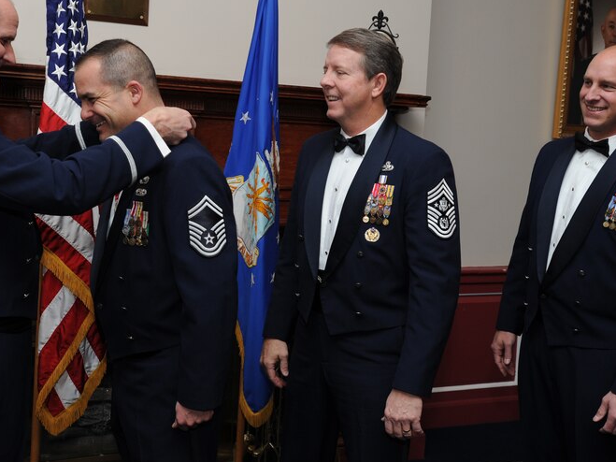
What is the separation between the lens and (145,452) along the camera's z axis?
1.86 meters

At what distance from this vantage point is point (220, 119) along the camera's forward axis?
3.25 meters

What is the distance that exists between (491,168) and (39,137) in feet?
8.52

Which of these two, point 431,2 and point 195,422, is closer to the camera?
point 195,422

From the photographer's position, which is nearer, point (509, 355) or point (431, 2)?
point (509, 355)

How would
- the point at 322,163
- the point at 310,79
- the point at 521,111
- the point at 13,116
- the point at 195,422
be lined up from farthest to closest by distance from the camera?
the point at 521,111, the point at 310,79, the point at 13,116, the point at 322,163, the point at 195,422

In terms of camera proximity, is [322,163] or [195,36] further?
[195,36]

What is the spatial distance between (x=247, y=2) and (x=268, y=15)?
0.53 metres

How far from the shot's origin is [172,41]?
3183 mm

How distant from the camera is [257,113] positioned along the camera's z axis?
2.81 m

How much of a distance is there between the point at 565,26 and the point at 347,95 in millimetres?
2511

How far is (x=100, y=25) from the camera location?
9.99ft

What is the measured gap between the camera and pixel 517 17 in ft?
13.5

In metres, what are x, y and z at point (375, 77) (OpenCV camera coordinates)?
(0.19, -0.44, 2.17)

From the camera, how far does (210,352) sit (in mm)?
1777

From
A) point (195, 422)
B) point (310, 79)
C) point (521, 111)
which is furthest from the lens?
point (521, 111)

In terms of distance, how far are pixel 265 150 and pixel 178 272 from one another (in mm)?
1074

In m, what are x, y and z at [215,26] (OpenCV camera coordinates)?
(-0.40, -0.88, 3.24)

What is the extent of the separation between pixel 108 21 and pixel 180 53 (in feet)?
1.06

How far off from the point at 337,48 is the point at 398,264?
65cm

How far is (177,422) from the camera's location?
71.6 inches

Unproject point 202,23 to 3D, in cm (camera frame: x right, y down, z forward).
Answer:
(-45, -89, 322)

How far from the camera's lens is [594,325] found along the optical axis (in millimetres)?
2161
